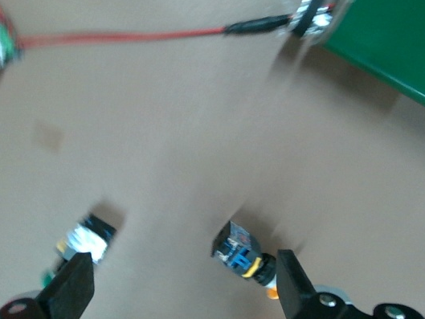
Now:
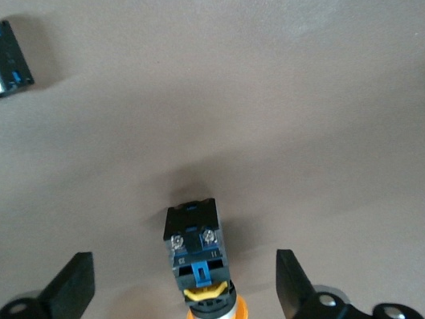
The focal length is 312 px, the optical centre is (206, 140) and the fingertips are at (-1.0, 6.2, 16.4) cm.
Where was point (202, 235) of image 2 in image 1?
[227, 242]
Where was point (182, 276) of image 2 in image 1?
[236, 269]
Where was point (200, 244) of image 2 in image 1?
[230, 248]
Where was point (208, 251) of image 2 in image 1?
[236, 249]
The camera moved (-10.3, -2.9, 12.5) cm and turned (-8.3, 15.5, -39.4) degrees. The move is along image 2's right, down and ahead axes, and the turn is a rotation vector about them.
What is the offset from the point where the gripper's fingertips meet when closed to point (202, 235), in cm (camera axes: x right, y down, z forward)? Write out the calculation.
In image 1: (227, 242)
Lens distortion: small
Without the rotation = (227, 242) rotated by (8.3, -15.5, 39.4) degrees = (93, 162)
Parallax in x = 93 − 202 = -109 px
Pixels from centre = 93 − 206 = -113 px
Depth = (focal length × move right − pixels from centre × move ahead) / parallax = (312 × (-10.3) − (-113) × 12.5) / (-109) = (-3213.6 − (-1412.5)) / (-109) = -1801.1 / (-109) = 16.5 cm
Right of the camera = (x − centre x) × depth / focal length = (202 − 206) × 16.5 / 312 = -0.2 cm
Down from the camera = (y − centre y) × depth / focal length = (235 − 140) × 16.5 / 312 = 5.0 cm
From the fingertips = (right, down, depth) − fingertips = (-0.2, 5.0, 16.5) − (-1.0, 6.2, 16.4) = (0.8, -1.2, 0.1) cm
Between the fingers? maybe
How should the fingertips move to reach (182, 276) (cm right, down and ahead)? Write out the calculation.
In image 1: (236, 269)
Lens distortion: small
Without the rotation = (236, 269) rotated by (8.3, -15.5, 39.4) degrees = (84, 188)
Parallax in x = 84 − 182 = -98 px
Pixels from centre = 84 − 206 = -122 px
Depth = (focal length × move right − pixels from centre × move ahead) / parallax = (312 × (-10.3) − (-122) × 12.5) / (-98) = (-3213.6 − (-1525)) / (-98) = -1688.6 / (-98) = 17.2 cm
Right of the camera = (x − centre x) × depth / focal length = (182 − 206) × 17.2 / 312 = -1.3 cm
Down from the camera = (y − centre y) × depth / focal length = (276 − 140) × 17.2 / 312 = 7.5 cm
From the fingertips = (right, down, depth) − fingertips = (-1.3, 7.5, 17.2) − (-1.0, 6.2, 16.4) = (-0.3, 1.3, 0.8) cm
Between the fingers? maybe
